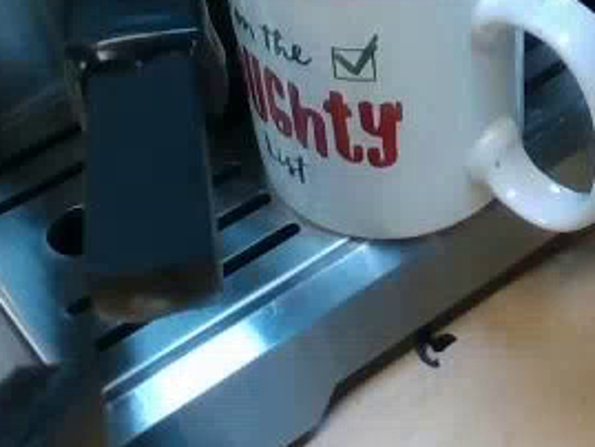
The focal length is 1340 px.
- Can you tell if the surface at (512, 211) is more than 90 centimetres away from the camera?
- nope
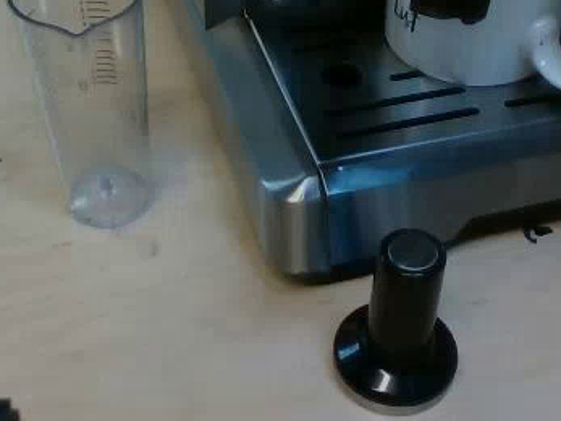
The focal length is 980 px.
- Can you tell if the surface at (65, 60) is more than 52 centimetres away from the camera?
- nope
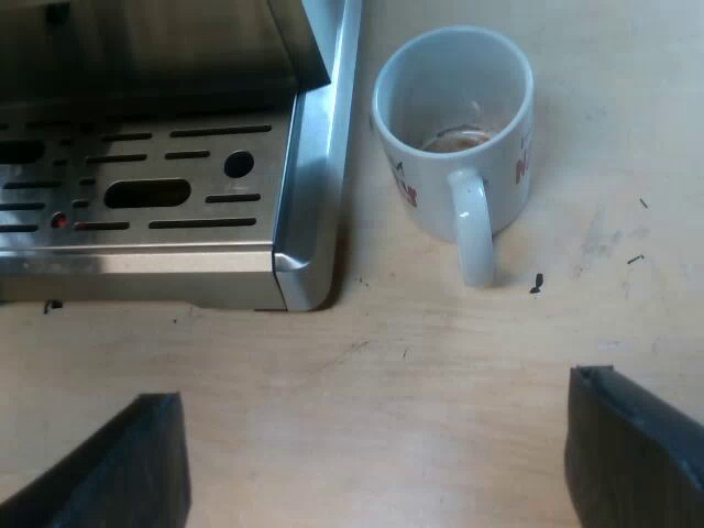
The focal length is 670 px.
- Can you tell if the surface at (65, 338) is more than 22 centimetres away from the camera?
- yep
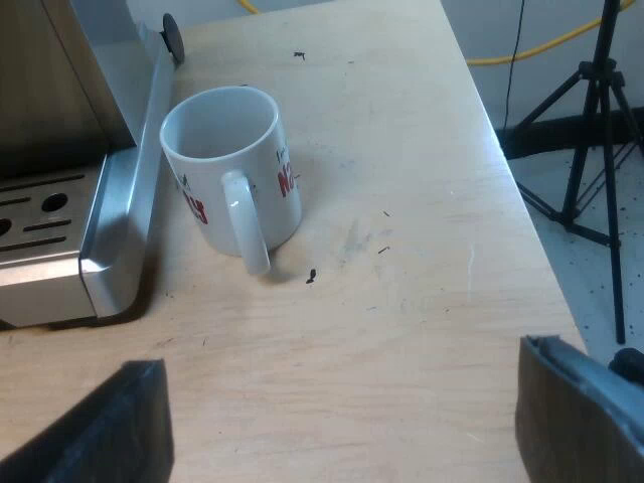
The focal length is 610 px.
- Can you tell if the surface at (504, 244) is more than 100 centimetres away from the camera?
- nope
